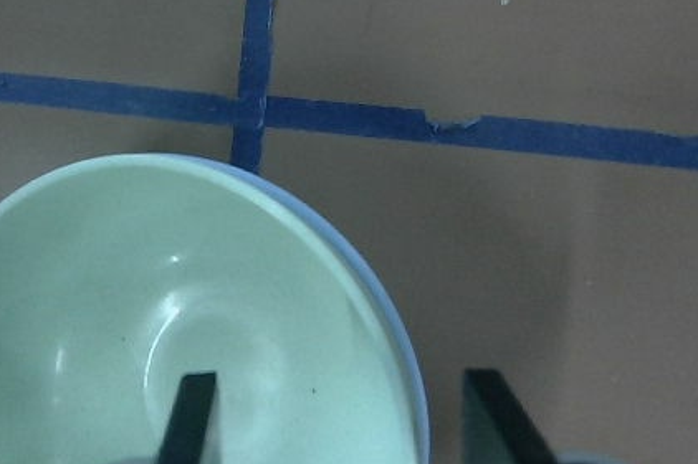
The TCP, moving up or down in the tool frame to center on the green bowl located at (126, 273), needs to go 0.008 m up.
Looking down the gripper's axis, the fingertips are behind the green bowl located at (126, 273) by 0.073 m.
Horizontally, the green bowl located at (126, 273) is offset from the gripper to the left.
